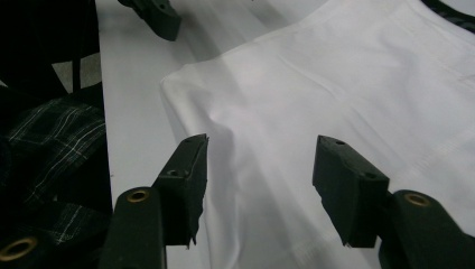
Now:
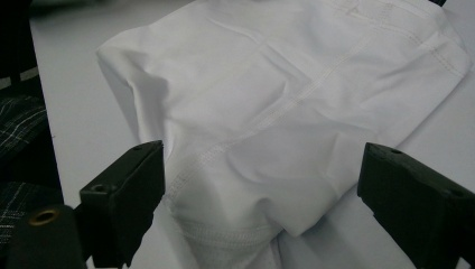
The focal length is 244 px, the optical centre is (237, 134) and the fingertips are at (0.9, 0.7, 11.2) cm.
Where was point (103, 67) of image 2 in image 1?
[166, 102]
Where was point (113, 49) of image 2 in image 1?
[178, 85]
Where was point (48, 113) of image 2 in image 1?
[108, 146]
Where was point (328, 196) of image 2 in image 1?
out of view
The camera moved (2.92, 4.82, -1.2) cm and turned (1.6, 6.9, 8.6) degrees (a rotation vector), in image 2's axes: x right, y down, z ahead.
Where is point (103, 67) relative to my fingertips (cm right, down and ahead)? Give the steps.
Match in image 1: (166, 102)
Lens distortion: small
Without the rotation = (166, 102) rotated by (-1.6, -6.9, -8.6) degrees = (129, 121)
Shift in y = 121 - 67 = 54 px
Pixels from centre = 121 - 134 = -13 px
Depth = (focal length * move down - pixels from centre * move ahead) / shift = (244 * 4.82 - (-13) * (-1.2)) / 54 = (1176.08 - 15.6) / 54 = 1160.48 / 54 = 21.5 cm
Right of the camera = (x - centre x) * depth / focal length = (103 - 237) * 21.5 / 244 = -11.8 cm
Down from the camera = (y - centre y) * depth / focal length = (67 - 134) * 21.5 / 244 = -5.9 cm
From the fingertips = (right, down, depth) - fingertips = (-11.8, -5.9, 21.5) - (0.9, 0.7, 11.2) = (-12.7, -6.6, 10.3) cm
Between the fingers? no
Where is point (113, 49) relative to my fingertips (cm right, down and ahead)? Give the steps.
Match in image 1: (178, 85)
Lens distortion: small
Without the rotation = (178, 85) rotated by (-1.6, -6.9, -8.6) degrees = (140, 102)
Shift in y = 102 - 49 = 53 px
Pixels from centre = 102 - 134 = -32 px
Depth = (focal length * move down - pixels from centre * move ahead) / shift = (244 * 4.82 - (-32) * (-1.2)) / 53 = (1176.08 - 38.4) / 53 = 1137.68 / 53 = 21.5 cm
Right of the camera = (x - centre x) * depth / focal length = (113 - 237) * 21.5 / 244 = -10.9 cm
Down from the camera = (y - centre y) * depth / focal length = (49 - 134) * 21.5 / 244 = -7.5 cm
From the fingertips = (right, down, depth) - fingertips = (-10.9, -7.5, 21.5) - (0.9, 0.7, 11.2) = (-11.8, -8.2, 10.3) cm
Between the fingers? no
